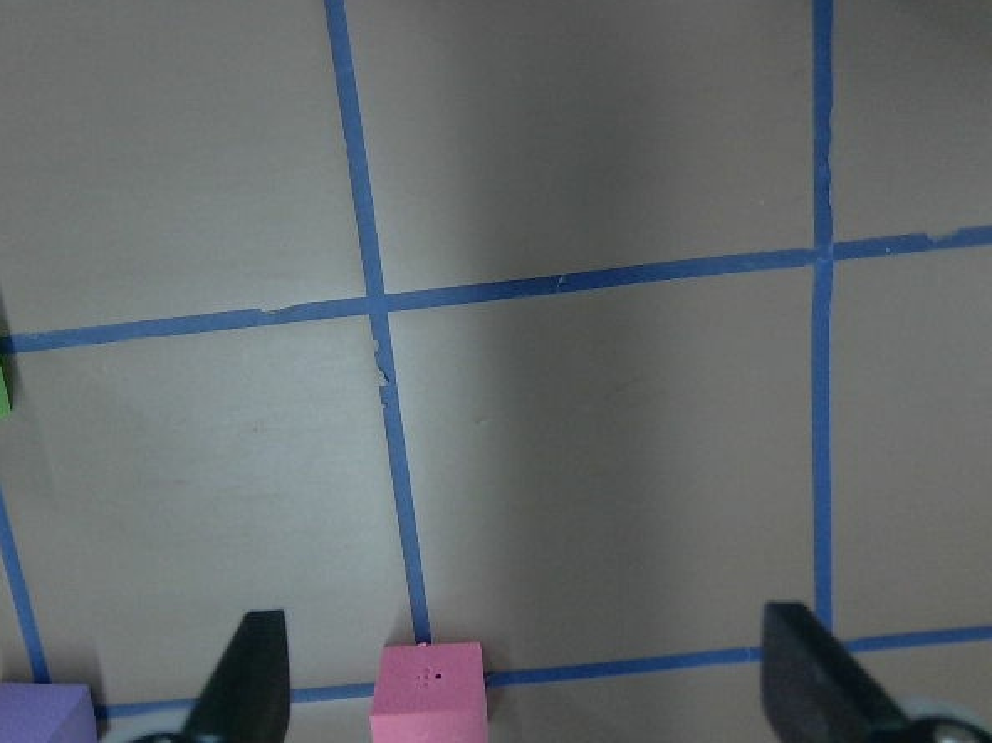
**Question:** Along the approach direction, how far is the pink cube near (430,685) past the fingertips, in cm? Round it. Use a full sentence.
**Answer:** The approach depth from the fingertips to the pink cube near (430,685) is about 27 cm.

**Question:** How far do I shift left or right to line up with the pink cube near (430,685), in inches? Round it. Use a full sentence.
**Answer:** The lateral shift required before the jaws line up with the pink cube near (430,685) is 1 in to the left.

